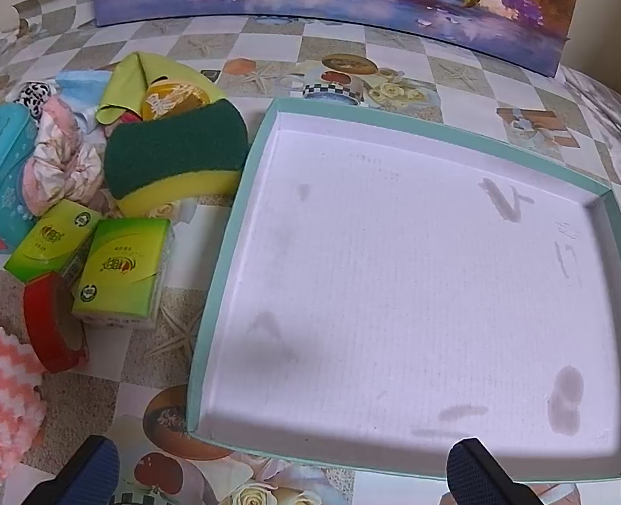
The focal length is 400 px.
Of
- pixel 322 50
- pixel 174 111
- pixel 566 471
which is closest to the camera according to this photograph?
pixel 566 471

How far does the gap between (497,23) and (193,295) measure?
466 mm

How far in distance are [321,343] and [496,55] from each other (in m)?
0.43

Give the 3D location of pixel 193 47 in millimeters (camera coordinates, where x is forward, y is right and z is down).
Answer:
(371, -118, -224)

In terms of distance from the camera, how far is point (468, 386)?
0.672ft

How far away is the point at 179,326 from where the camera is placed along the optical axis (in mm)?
213

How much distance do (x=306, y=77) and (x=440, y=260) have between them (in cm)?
21.2

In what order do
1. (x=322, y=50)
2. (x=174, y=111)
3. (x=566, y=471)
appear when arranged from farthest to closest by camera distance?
(x=322, y=50) → (x=174, y=111) → (x=566, y=471)

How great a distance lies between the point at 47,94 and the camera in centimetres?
28.4

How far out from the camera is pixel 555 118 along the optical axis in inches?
14.32

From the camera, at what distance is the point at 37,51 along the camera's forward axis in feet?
1.30

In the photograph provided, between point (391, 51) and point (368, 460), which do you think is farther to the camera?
point (391, 51)

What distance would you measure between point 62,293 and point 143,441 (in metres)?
0.09

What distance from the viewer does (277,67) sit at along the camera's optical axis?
35.1 centimetres

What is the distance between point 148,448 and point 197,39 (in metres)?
0.40

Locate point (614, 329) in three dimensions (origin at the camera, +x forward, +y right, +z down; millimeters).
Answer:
(234, 236, 46)

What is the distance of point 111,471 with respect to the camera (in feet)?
0.28

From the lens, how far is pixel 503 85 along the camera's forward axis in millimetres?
379

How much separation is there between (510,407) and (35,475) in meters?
0.28

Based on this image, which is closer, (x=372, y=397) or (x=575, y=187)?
(x=372, y=397)

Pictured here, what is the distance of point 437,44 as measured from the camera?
0.41 m

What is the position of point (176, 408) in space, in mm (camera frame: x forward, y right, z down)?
(189, -71, 81)
